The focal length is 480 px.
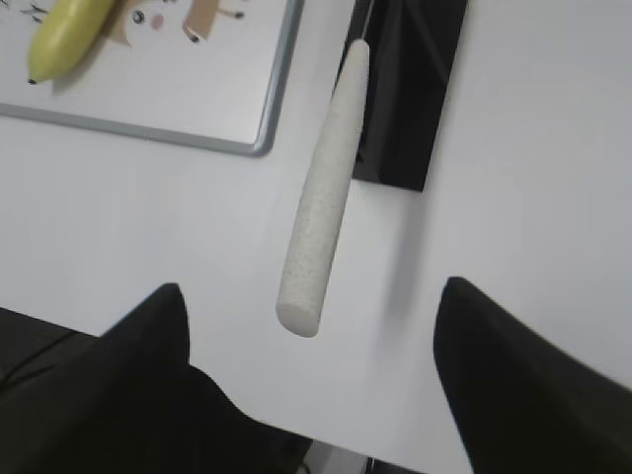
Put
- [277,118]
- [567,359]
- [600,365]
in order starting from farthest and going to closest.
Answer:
[277,118] → [600,365] → [567,359]

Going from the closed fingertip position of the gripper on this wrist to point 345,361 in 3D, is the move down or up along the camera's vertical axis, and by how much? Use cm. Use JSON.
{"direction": "down", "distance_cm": 7.4}

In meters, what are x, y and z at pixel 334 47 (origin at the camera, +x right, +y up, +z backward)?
(0.012, 0.126, -0.358)

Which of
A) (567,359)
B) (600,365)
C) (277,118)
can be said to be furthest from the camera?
(277,118)

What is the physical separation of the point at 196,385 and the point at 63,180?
195mm

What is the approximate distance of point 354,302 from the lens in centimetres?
33.9

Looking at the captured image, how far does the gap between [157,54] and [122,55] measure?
3.0cm

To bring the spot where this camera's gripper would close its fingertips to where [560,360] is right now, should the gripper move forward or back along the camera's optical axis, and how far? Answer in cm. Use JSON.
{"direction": "back", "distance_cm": 3.9}

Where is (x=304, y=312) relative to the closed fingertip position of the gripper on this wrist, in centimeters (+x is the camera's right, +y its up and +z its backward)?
(-0.4, -1.3, -7.5)

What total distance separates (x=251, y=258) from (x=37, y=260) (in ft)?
0.585

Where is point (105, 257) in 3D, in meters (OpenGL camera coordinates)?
(-0.165, -0.030, -0.378)

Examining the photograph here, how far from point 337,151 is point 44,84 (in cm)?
31.1

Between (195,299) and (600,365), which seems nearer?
(600,365)

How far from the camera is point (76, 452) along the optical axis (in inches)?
2.65

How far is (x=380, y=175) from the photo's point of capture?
33.0cm

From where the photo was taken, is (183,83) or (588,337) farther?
(183,83)

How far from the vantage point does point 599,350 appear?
0.308 m

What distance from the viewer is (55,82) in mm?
396

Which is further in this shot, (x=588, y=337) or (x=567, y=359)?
(x=588, y=337)

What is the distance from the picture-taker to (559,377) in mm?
77

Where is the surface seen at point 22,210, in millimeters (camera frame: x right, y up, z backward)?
(-240, 6, -396)

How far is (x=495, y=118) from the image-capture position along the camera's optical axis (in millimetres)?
331

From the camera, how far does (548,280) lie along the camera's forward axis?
31.6 cm

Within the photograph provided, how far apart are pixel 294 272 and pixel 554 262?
20.2 centimetres

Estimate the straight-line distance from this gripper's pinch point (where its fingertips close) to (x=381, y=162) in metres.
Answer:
0.211

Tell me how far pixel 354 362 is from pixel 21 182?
0.995 ft

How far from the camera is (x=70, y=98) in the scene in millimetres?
392
